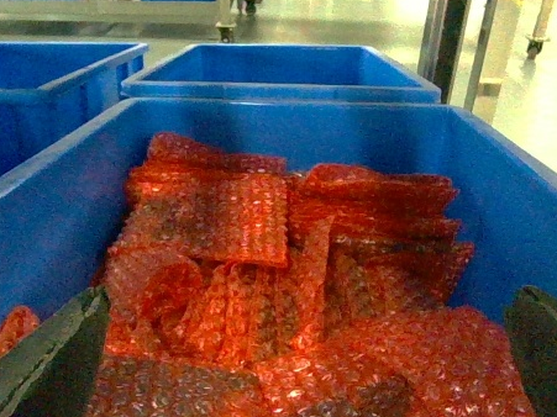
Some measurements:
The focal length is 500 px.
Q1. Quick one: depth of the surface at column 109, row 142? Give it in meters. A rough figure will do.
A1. That's 0.43 m.

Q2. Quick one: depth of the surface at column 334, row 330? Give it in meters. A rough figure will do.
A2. That's 0.31 m.

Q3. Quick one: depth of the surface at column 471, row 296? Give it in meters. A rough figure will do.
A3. That's 0.42 m.

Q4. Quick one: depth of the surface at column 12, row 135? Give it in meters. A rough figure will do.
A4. That's 0.55 m.

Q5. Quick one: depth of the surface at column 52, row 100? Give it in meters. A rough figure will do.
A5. That's 0.56 m.

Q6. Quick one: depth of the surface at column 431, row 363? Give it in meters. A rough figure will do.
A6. That's 0.25 m.

